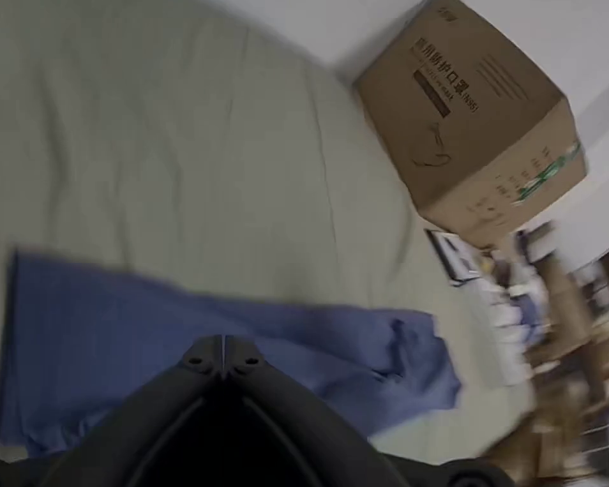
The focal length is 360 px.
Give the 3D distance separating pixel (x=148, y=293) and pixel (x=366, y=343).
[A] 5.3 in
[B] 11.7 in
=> B
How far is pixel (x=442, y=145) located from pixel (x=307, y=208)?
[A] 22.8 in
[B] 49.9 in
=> A
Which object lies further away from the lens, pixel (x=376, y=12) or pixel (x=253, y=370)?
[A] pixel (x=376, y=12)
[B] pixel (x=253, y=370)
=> A
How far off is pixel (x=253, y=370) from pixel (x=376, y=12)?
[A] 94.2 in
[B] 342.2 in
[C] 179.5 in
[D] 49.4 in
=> D
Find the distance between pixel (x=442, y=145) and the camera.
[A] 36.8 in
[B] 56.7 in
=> A
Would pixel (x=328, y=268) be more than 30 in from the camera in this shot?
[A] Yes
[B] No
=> B
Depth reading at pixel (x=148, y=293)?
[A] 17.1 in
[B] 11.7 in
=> B
